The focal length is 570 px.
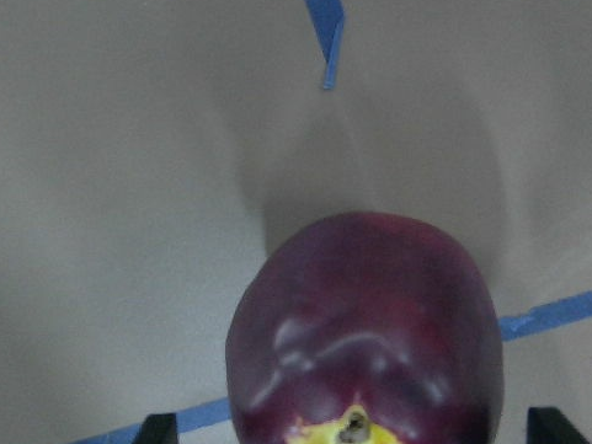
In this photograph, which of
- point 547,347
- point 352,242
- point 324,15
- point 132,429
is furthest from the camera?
point 132,429

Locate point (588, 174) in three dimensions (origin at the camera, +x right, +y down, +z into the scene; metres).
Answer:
(0.092, -0.015, 0.178)

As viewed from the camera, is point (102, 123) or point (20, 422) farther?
point (20, 422)

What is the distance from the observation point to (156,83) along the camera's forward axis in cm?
18.1

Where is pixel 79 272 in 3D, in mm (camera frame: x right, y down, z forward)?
(-77, 18, 206)

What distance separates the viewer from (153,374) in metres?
0.217

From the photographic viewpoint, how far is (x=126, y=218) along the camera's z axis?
0.647 ft

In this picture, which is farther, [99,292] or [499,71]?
[99,292]

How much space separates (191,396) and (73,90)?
118 mm

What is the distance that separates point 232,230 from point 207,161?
2.5 cm

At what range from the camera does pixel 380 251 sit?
14.2 cm

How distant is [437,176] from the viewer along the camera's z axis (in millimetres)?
183

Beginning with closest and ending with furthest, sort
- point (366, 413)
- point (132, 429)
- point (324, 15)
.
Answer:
point (366, 413)
point (324, 15)
point (132, 429)

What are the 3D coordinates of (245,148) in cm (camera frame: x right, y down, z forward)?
(-1.6, -2.4, 18.5)

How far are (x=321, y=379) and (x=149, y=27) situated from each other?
0.118m

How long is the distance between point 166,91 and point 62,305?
0.293 feet

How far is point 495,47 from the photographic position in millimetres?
168

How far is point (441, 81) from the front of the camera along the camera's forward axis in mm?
173

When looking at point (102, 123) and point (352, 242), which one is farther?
point (102, 123)

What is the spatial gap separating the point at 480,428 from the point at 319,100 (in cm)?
10.4

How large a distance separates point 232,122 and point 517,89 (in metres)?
0.089

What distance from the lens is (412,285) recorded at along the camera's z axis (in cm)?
13.4

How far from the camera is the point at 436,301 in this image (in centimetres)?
13.3
